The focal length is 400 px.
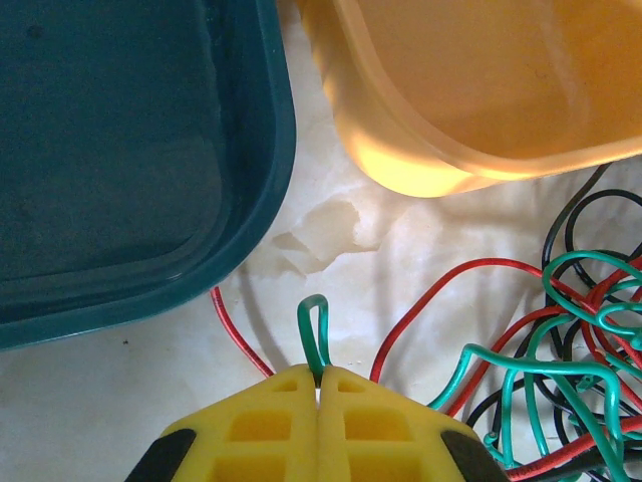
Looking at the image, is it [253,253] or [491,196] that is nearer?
[253,253]

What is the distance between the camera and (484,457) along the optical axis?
0.06 m

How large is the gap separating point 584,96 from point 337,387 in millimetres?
211

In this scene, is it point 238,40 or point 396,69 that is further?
point 396,69

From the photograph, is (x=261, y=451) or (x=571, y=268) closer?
(x=261, y=451)

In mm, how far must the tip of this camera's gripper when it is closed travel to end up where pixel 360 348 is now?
73

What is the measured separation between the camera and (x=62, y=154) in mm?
150

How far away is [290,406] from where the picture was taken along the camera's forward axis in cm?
7.2

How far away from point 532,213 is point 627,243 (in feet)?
0.19

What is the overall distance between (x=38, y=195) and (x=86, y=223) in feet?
0.07

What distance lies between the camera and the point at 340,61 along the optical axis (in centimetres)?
14.1

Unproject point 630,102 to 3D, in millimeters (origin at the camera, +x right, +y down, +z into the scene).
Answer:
(147, -66, 181)

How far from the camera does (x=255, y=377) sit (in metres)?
0.15

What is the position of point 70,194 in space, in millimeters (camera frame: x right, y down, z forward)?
(-92, -19, 148)

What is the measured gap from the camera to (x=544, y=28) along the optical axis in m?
0.21

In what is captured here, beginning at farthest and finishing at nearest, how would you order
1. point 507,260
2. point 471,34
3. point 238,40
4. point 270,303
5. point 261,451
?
1. point 471,34
2. point 507,260
3. point 270,303
4. point 238,40
5. point 261,451

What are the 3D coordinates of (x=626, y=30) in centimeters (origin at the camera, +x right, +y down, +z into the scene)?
(14.7, -10.1, 18.5)

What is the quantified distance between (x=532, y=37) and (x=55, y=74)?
231 millimetres

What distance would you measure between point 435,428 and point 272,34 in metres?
0.10

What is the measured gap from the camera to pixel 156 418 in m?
0.14

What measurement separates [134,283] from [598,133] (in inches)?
8.73

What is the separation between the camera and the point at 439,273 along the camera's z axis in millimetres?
178

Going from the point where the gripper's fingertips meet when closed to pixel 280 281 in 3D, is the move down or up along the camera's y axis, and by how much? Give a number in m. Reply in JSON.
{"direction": "up", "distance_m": 0.019}

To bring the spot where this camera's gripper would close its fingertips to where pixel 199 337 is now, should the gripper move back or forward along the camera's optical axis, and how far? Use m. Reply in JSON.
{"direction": "forward", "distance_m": 0.058}

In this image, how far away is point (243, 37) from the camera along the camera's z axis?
129mm

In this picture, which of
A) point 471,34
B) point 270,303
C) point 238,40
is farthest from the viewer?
point 471,34

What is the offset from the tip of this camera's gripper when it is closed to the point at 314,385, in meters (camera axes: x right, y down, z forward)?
(-0.001, -0.005, -0.012)
